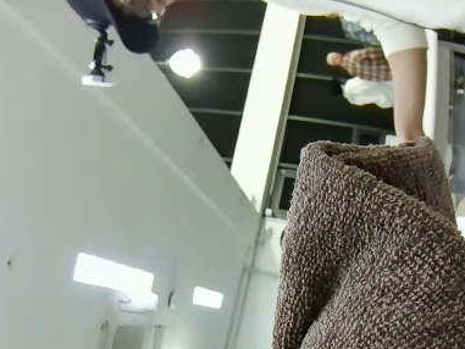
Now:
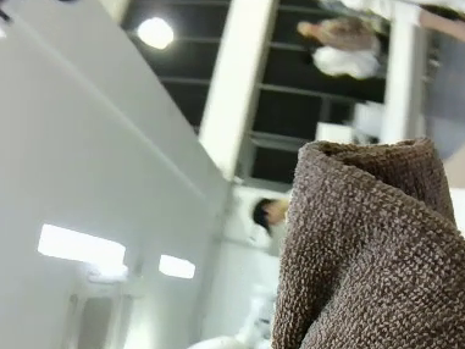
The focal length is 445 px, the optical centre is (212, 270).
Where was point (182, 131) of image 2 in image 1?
[211, 160]
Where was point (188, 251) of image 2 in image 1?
[220, 283]
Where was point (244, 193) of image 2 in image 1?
[275, 225]
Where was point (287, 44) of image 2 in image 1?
[314, 74]
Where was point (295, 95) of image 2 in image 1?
[325, 125]
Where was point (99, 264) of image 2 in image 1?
[129, 292]
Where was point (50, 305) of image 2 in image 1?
[81, 333]
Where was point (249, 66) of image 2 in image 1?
[280, 97]
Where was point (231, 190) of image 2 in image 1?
[262, 222]
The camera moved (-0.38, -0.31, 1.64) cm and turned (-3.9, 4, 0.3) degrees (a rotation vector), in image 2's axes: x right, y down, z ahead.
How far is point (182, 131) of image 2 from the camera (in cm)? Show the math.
In image 1: (211, 160)
Lens distortion: small
With the camera's turn undone = (211, 160) rotated by (3.9, -4, -0.3) degrees = (179, 127)
Shift in y = 127 - 131 = -4 px, too small to triangulate
Depth by eye ~ 426.5 cm
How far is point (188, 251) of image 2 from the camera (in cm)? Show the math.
In image 1: (220, 283)
Lens distortion: small
With the camera's turn undone = (220, 283) rotated by (3.9, -4, -0.3) degrees = (189, 253)
Shift in y = 253 - 251 = 2 px, too small to triangulate
Depth by eye ~ 515.8 cm
